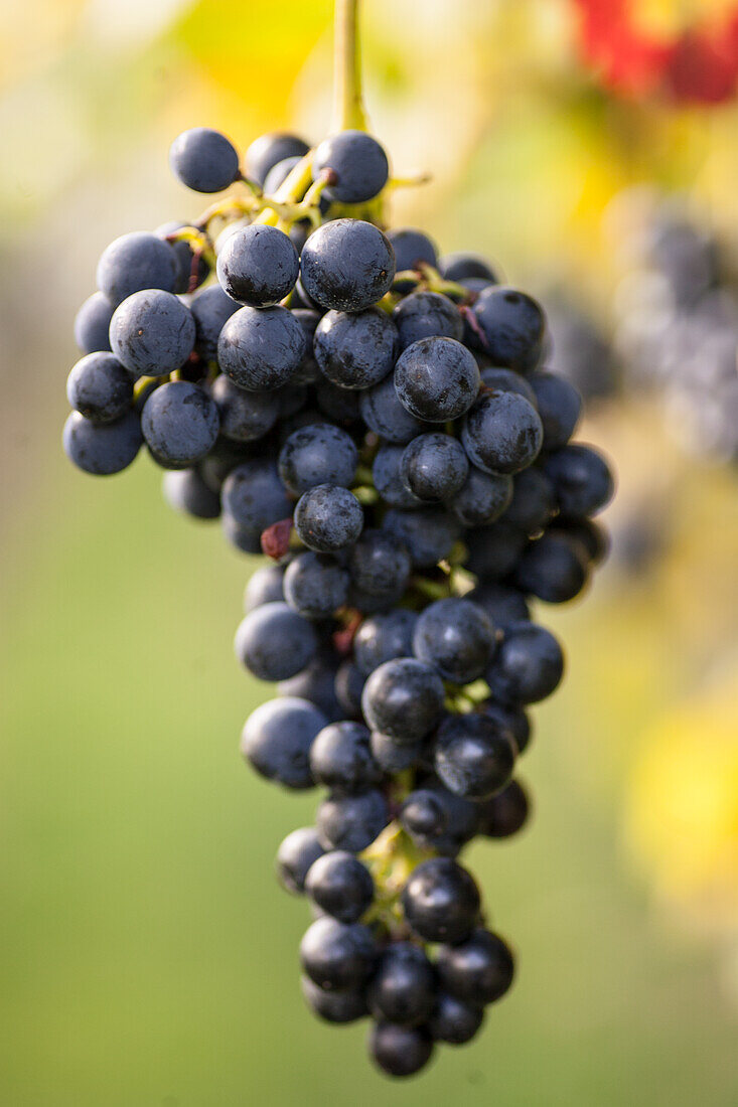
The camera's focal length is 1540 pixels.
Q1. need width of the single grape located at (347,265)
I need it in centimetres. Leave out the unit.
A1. 1.5

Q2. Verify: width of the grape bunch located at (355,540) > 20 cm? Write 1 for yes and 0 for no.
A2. 0

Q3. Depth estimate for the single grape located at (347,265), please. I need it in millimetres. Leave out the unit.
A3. 245

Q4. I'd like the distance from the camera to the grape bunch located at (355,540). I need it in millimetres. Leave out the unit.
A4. 269

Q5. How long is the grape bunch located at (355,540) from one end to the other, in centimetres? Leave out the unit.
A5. 16.5

